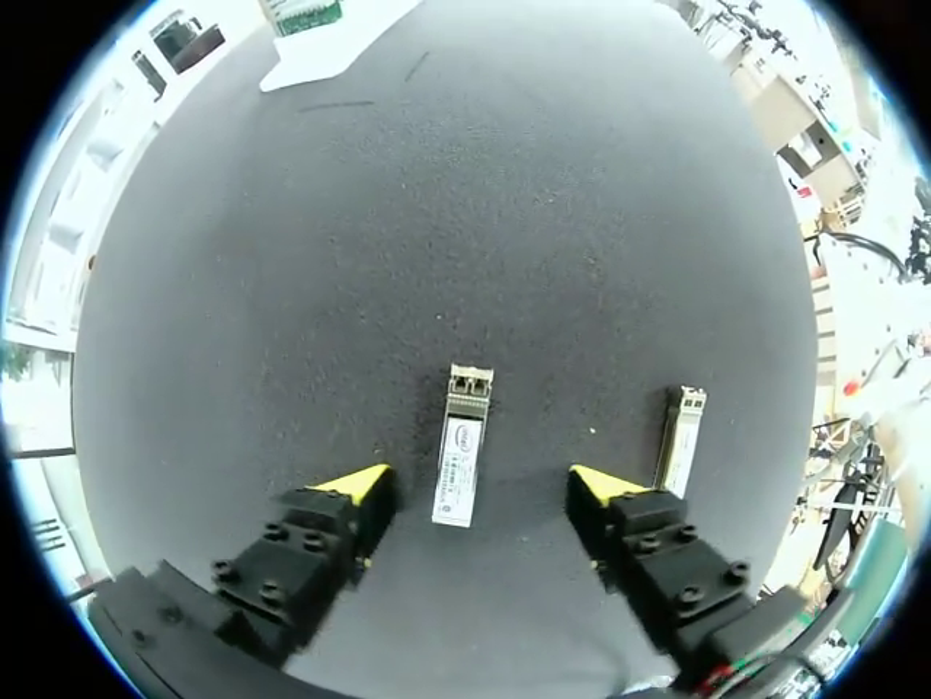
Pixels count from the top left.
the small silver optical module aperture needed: 1.3 cm.
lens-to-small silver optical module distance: 9.7 cm.
